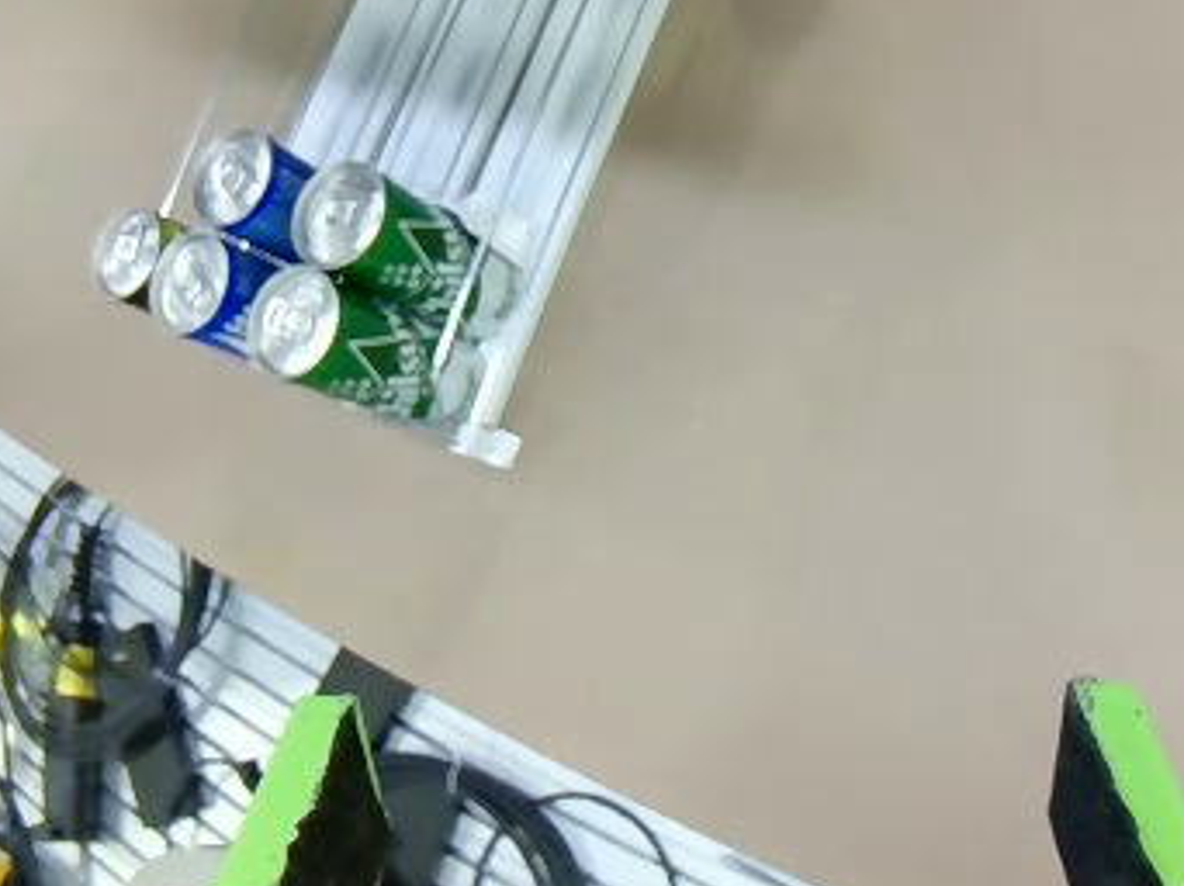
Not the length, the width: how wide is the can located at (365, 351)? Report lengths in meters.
0.046 meters.
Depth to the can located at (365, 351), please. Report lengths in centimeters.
55.6 centimeters.
